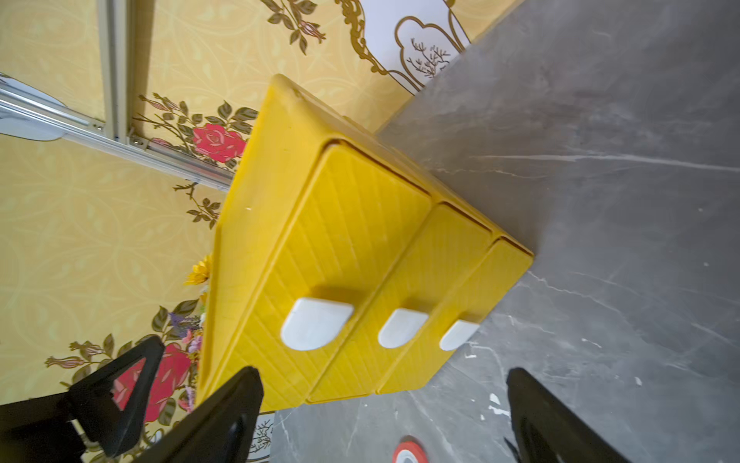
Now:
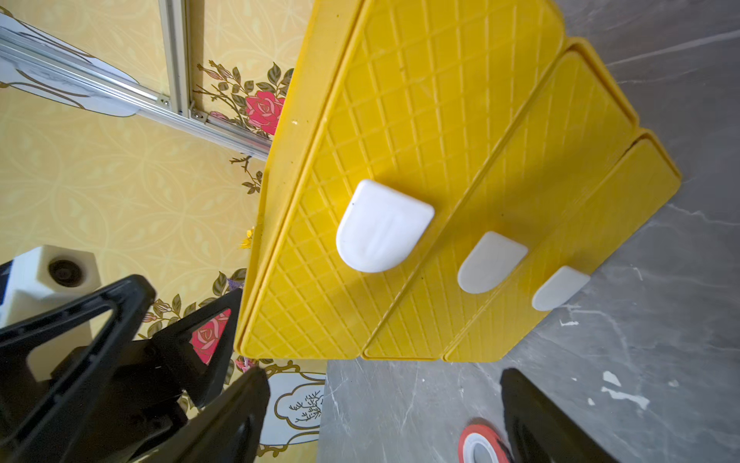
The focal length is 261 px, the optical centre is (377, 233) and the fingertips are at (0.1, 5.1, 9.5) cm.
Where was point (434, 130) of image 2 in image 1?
[351, 258]
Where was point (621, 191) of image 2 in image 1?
[491, 270]
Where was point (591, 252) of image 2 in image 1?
[477, 308]
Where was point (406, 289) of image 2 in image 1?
[339, 350]
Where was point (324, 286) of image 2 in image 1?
[273, 360]
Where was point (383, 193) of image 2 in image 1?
[315, 303]
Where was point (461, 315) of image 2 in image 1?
[387, 360]
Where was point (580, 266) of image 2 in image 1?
[470, 318]
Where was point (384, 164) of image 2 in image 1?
[317, 281]
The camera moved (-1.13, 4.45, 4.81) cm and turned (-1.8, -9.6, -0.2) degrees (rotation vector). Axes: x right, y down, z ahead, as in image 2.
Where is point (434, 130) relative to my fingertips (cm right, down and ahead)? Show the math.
Match in image 1: (351, 258)
Lens distortion: small, but non-square pixels can throw off triangulation
Depth by eye ≈ 9.8 cm
Right of the camera ≈ 2.1 cm
Down from the camera ≈ -3.6 cm
Offset = (right, down, depth) - fingertips = (2.1, -3.6, 9.8) - (0.1, 5.1, 9.5) = (2.0, -8.7, 0.3) cm
Between the fingers? no
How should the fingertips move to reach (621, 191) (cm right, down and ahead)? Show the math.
Match in image 1: (491, 270)
Lens distortion: small
Corrected for the turn = (491, 270) rotated by (1.8, 9.6, 0.2) degrees = (547, 265)
Shift in x = 547 - 621 = -74 px
Pixels from centre = 547 - 377 = 170 px
Depth = (focal length * move right - pixels from centre * move ahead) / shift = (261 * (-1.13) - 170 * 4.81) / (-74) = (-294.93 - 817.7) / (-74) = -1112.63 / (-74) = 15.0 cm
Right of the camera = (x - centre x) * depth / focal length = (621 - 377) * 15.0 / 261 = 14.0 cm
Down from the camera = (y - centre y) * depth / focal length = (191 - 233) * 15.0 / 261 = -2.4 cm
Offset = (right, down, depth) - fingertips = (14.0, -2.4, 15.0) - (0.1, 5.1, 9.5) = (13.9, -7.5, 5.5) cm
Between the fingers? no
